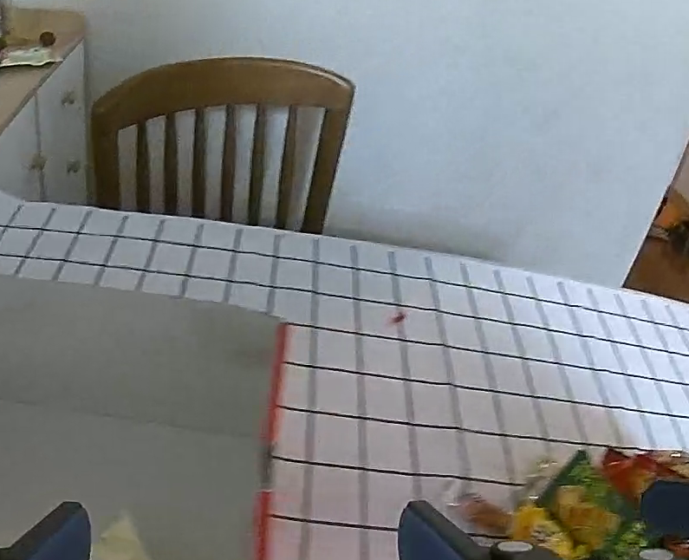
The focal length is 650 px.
Prompt: Depth of the box seen at (45, 406) from the viewer? Roughly is fine. Tell me briefly.
Response: Around 41 cm.

Prompt: pixel (528, 413) further from lens than the checked tablecloth seen at (513, 336)
Response: no

Prompt: Tell me the distance between the camera and pixel (379, 448). Roughly is fine. Tell me briefly.
Response: Depth: 45 cm.

Prompt: Estimate the distance between the camera and pixel (472, 426). Roughly is fine. Tell me briefly.
Response: I'd estimate 48 cm.

